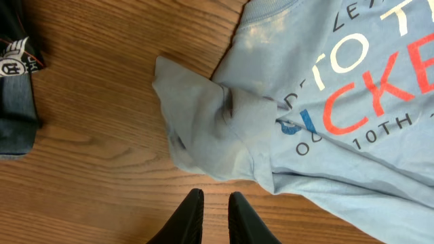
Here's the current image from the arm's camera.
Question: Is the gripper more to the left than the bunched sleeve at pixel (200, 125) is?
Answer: No

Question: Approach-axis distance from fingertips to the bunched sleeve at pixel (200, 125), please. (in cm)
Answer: Approx. 12.1 cm

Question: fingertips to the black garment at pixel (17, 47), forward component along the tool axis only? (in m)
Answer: Approx. 0.102 m

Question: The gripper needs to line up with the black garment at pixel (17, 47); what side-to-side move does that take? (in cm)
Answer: Left by 15.1 cm

